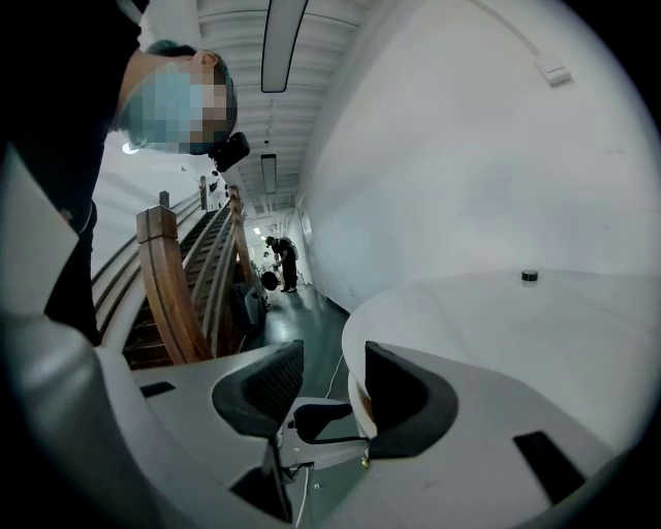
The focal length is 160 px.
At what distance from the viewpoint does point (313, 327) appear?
6.380 ft

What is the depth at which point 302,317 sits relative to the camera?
2.306 m

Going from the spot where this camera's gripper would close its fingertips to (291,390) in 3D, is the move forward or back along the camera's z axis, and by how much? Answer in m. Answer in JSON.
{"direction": "back", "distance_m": 0.019}

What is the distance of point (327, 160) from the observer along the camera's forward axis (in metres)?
1.534

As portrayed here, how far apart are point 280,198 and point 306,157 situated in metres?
1.632

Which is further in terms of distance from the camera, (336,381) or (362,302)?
(362,302)

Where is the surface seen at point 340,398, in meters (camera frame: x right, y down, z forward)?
(0.044, 0.852, 0.820)

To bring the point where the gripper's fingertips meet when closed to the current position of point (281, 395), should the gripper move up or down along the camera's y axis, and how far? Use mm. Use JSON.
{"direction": "down", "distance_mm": 27}

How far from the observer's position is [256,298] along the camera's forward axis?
2185 millimetres

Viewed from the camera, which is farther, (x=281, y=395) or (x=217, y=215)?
(x=217, y=215)

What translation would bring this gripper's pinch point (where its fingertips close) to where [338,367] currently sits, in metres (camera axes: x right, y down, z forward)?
(0.046, 0.764, 1.013)

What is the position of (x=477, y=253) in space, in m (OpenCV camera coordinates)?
(0.556, -0.044, 0.475)

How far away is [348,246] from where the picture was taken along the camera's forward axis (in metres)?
1.561

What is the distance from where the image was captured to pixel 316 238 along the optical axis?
8.636ft

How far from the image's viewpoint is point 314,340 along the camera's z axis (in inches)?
63.84

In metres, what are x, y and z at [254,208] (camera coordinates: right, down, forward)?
(-2.053, -1.486, 3.691)

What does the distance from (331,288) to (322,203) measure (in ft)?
4.352

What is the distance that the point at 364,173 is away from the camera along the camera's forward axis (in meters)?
1.036

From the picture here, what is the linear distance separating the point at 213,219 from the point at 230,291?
0.859 m

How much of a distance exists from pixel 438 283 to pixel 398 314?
24.1 centimetres

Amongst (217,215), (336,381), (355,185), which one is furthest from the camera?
(217,215)

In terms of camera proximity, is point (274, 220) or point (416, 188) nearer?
point (416, 188)

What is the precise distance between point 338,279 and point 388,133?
5.525 feet

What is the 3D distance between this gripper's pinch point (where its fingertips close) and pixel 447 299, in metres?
0.382

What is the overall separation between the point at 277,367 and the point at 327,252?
2.184 meters

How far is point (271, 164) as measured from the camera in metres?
1.861

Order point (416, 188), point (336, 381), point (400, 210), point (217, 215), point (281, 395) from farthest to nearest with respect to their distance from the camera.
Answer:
point (217, 215)
point (336, 381)
point (400, 210)
point (416, 188)
point (281, 395)
